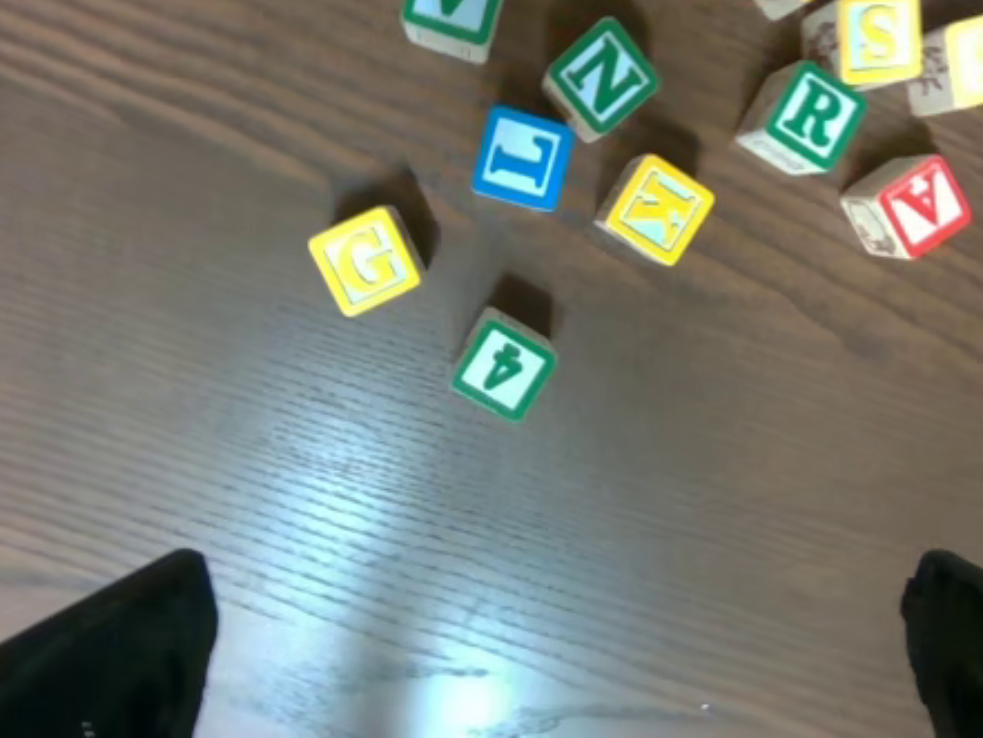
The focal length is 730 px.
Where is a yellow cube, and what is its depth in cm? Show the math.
Position in the image: (362, 250)
Edges: (325, 282), (407, 241)
Size in the image = sqrt((407 - 325)^2 + (282 - 241)^2) = 92 px
Actual size: about 3.2 cm
Depth = focal length * actual size / size in the image = 730 * 3.2 / 92 = 25.4 cm
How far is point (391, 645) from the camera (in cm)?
31.1
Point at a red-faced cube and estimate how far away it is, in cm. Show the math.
Position in the image: (908, 206)
Edges: (883, 165), (929, 249)
Size in the image = sqrt((929 - 883)^2 + (249 - 165)^2) = 96 px
Actual size: about 3.7 cm
Depth = focal length * actual size / size in the image = 730 * 3.7 / 96 = 28.1 cm
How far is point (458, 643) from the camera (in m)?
0.31
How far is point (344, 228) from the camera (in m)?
0.25
